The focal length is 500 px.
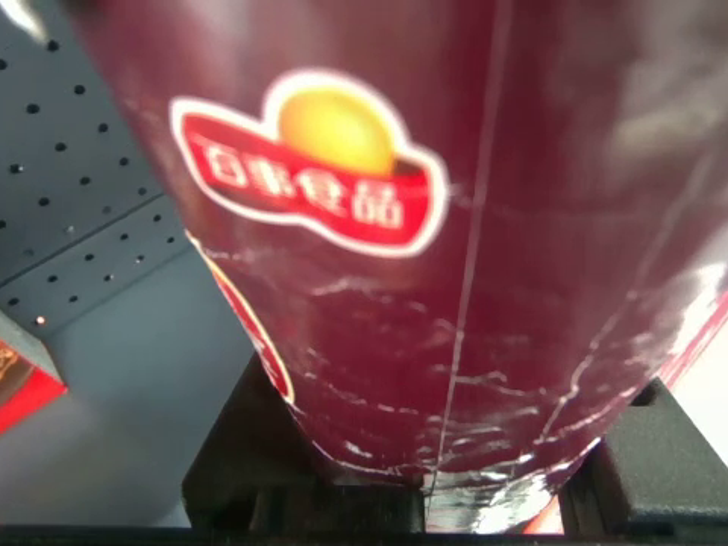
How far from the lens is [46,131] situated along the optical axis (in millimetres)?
270

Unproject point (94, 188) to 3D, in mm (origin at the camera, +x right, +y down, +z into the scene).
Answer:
(-159, -50, 304)

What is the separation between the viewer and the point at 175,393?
312mm

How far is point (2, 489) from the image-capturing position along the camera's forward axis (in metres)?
0.281

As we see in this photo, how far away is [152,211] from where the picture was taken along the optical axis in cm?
33.8

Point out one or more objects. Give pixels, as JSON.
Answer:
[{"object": "can", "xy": [486, 260]}]

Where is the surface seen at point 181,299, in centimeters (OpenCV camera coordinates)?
(-12.6, 1.8, 35.3)

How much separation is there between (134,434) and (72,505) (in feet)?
0.147

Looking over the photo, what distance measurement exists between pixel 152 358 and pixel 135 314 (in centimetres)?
3.9

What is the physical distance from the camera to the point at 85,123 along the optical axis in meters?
0.281

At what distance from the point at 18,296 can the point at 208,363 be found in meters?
0.117

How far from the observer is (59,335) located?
33.7 centimetres

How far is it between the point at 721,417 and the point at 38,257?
52.9 centimetres

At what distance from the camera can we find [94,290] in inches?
13.41

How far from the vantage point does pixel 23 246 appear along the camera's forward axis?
0.295 meters
